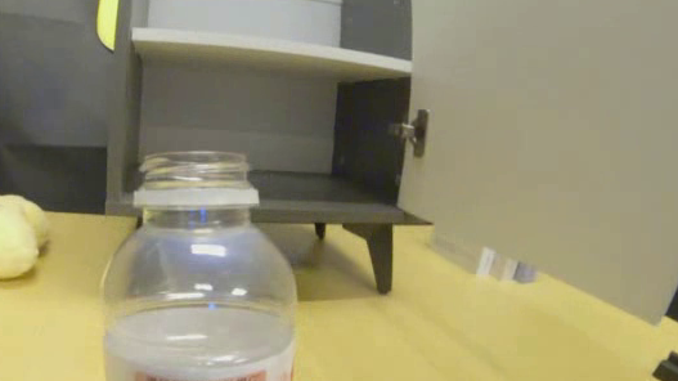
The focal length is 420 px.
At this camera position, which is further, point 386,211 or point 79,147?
point 79,147

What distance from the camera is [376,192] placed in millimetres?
573

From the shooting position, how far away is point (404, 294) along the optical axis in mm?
564

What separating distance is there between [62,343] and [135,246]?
0.30 m

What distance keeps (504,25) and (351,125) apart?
34.3 cm

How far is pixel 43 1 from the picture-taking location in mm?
786

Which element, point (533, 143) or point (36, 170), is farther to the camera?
point (36, 170)

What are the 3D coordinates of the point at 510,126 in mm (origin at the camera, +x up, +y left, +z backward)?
(63, -165, -359)

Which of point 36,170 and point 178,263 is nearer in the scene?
point 178,263

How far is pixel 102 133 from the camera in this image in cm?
85.5

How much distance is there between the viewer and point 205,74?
0.59 meters

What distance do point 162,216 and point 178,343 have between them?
0.04 metres

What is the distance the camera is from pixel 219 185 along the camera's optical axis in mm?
121

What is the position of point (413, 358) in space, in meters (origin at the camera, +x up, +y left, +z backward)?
(-0.194, -0.092, -0.400)

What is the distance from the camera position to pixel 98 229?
622 millimetres

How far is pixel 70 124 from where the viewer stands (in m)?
0.81

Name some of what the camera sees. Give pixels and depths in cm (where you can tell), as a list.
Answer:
- dark cabinet [252, 1]: 65.2 cm
- clear uncapped bottle [198, 362]

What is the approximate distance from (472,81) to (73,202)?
36.27 inches
